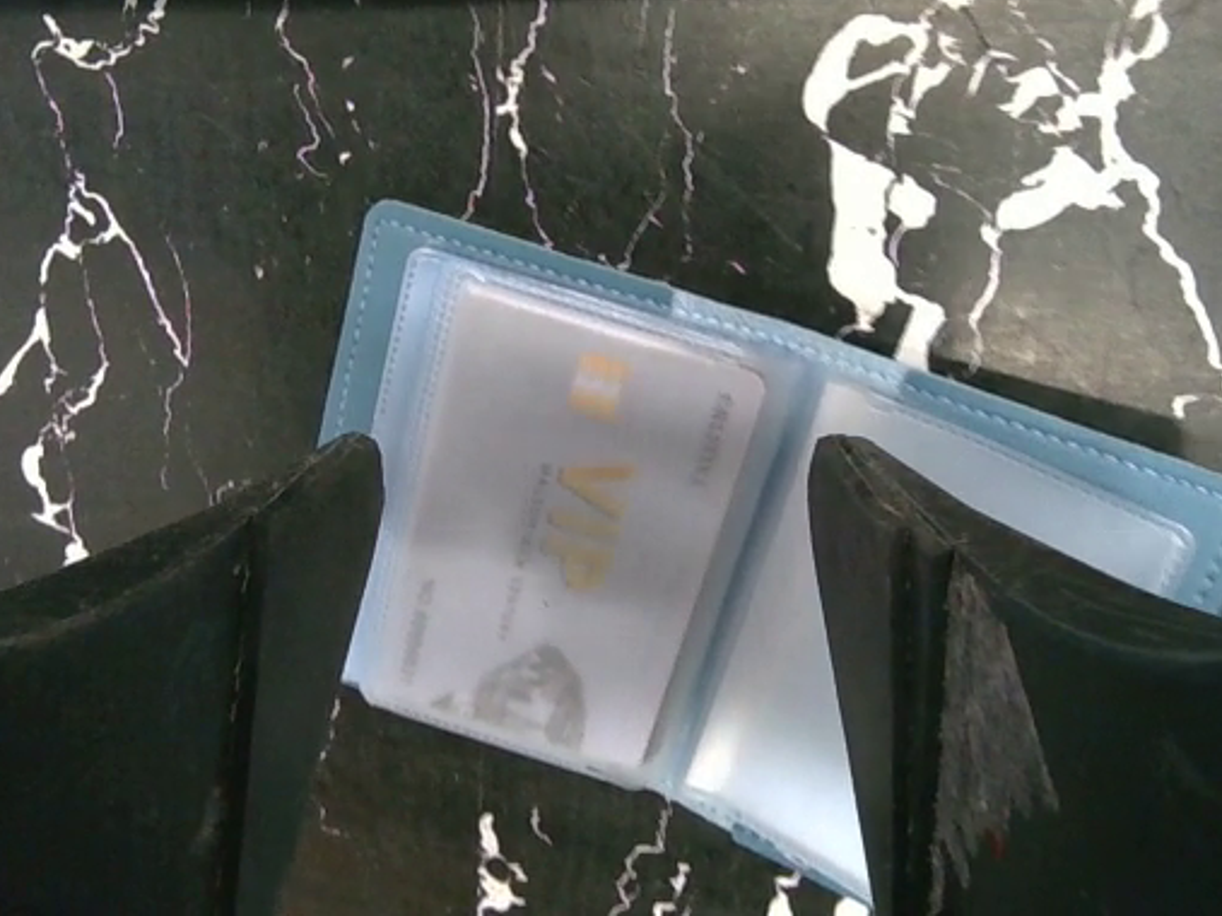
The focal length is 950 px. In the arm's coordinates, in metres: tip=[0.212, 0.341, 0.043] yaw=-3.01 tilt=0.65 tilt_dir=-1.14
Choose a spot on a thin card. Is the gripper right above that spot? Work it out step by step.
Thin card: at (586, 439)
Where the gripper would land: (617, 418)
Error right in the image ≈ -0.006 m
Error up in the image ≈ -0.004 m
Image right, in the arm's axes = (cos(yaw), sin(yaw)) = (cos(-3.01), sin(-3.01)) = (-0.991, -0.131)
Image up, in the arm's axes = (-sin(yaw), cos(yaw)) = (0.131, -0.991)
Move = error right × image right + error up × image up = -0.006 × (-0.991, -0.131) + (-0.004) × (0.131, -0.991) = (0.005, 0.005) m
Goal = tip + move = (0.212, 0.341) + (0.005, 0.005) = (0.217, 0.346) m
Distance to move = √(0.005² + 0.005²) = 0.007 m
Lined up (within 0.02 m)? 0.007 < 0.02, so yes
